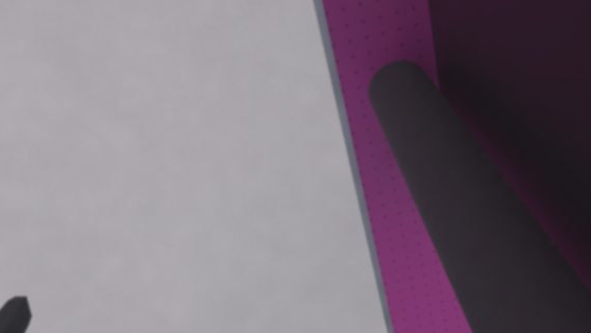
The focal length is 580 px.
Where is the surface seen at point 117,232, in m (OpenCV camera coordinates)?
(-0.047, 0.017, 0.154)

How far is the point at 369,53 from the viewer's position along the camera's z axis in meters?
0.825

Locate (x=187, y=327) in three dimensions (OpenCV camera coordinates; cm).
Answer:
(-3.2, 4.7, 17.1)

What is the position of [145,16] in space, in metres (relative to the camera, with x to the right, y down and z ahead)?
(-0.033, -0.033, 0.127)

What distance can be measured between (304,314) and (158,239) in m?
0.049

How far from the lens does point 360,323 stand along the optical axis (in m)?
0.174

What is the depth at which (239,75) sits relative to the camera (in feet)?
0.443

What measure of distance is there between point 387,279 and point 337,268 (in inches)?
34.94

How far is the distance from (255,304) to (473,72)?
549mm

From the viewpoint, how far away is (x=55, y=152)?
0.464 feet

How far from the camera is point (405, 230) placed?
974mm

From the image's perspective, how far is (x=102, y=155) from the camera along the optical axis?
0.143 m

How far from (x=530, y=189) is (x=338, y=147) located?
1.525 ft

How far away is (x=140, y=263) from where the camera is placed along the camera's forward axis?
0.521 feet

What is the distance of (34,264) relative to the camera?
0.157m

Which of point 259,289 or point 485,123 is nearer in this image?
point 259,289

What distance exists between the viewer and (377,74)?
2.718ft

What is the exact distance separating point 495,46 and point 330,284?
0.456m
